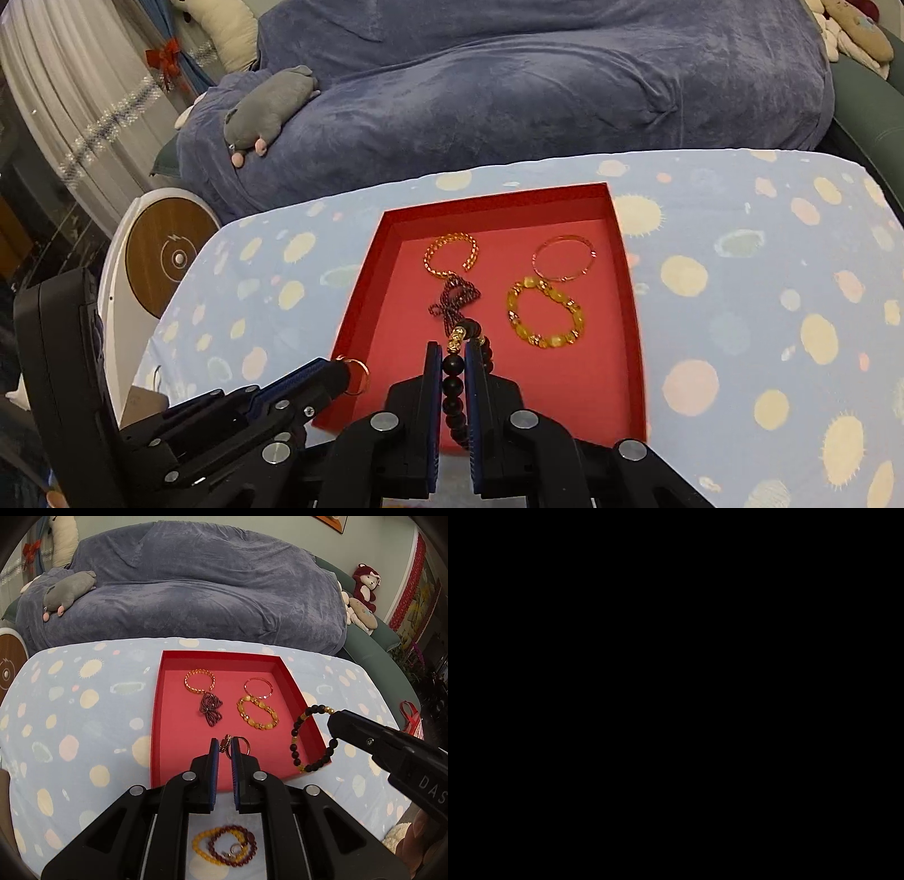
- Which has the larger depth value, the red tray at <280, 668> or the blue-covered sofa at <182, 586>?
- Farther: the blue-covered sofa
- distance from the red tray at <280, 668> to the blue-covered sofa at <182, 586>, in centimeters?
- Estimated: 81.0 cm.
- quick check: the spot at <94, 751> or the spot at <214, 699> closer to cam?
- The spot at <94, 751> is closest.
- camera to the spot at <276, 783> distance pls
[centimeters]
- Somewhere near 7.1 cm.
